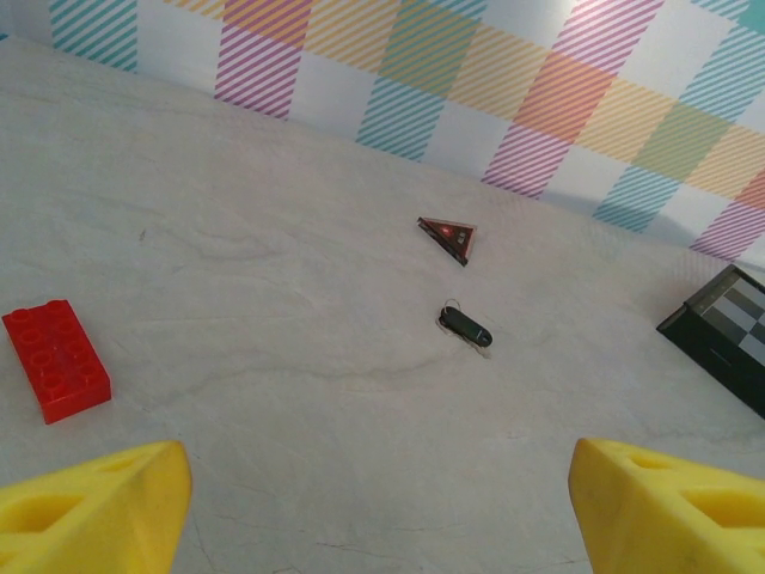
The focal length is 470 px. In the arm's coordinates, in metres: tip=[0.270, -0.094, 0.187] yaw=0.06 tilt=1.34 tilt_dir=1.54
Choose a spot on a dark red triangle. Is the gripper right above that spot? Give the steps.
Dark red triangle: pixel (450, 236)
Spot straight below the gripper: below the picture
Gap right in the picture ≈ 0.135 m
Gap up in the picture ≈ 0.348 m
Picture right, in the arm's axes = (cos(yaw), sin(yaw)) = (cos(0.06), sin(0.06)) = (0.998, 0.060)
Picture up, in the arm's axes = (-sin(yaw), cos(yaw)) = (-0.060, 0.998)
Move = gap right · picture right + gap up · picture up = 0.135 · (0.998, 0.060) + 0.348 · (-0.060, 0.998) = (0.114, 0.355) m
Target = tip + move = (0.270, -0.094) + (0.114, 0.355) = (0.384, 0.261) m
Length of the move = √(0.114² + 0.355²) = 0.373 m
Lined up (within 0.02 m)? 0.373 ≥ 0.02, so no
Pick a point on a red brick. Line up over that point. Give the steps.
Red brick: pixel (55, 359)
Spot straight below the gripper: below the picture
Gap right in the picture ≈ -0.122 m
Gap up in the picture ≈ 0.114 m
Picture right, in the arm's axes = (cos(yaw), sin(yaw)) = (cos(0.06), sin(0.06)) = (0.998, 0.060)
Picture up, in the arm's axes = (-sin(yaw), cos(yaw)) = (-0.060, 0.998)
Move = gap right · picture right + gap up · picture up = -0.122 · (0.998, 0.060) + 0.114 · (-0.060, 0.998) = (-0.129, 0.106) m
Target = tip + move = (0.270, -0.094) + (-0.129, 0.106) = (0.141, 0.012) m
Length of the move = √((-0.129)² + 0.106²) = 0.167 m
Lined up already (within 0.02 m)? 0.167 ≥ 0.02, so no
